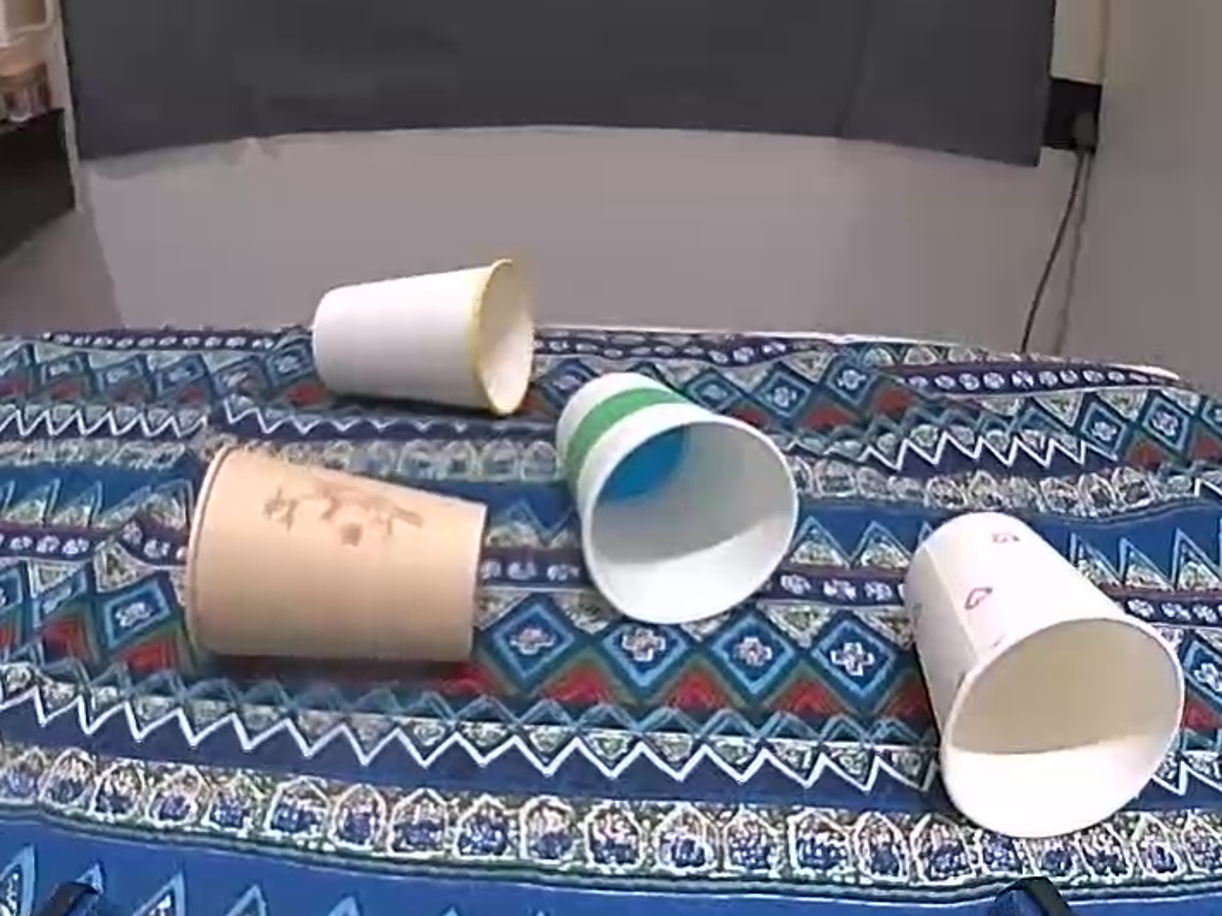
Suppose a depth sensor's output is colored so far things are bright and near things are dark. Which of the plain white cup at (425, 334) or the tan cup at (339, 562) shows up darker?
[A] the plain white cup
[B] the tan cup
B
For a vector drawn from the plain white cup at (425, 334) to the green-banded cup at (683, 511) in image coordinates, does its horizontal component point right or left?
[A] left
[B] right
B
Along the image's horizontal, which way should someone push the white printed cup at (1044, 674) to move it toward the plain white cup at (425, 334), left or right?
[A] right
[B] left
B
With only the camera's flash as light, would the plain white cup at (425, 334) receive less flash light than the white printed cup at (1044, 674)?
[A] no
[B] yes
B
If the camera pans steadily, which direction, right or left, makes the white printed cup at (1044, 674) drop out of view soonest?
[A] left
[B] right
A
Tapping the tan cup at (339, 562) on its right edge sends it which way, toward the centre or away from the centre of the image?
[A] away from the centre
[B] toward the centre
A
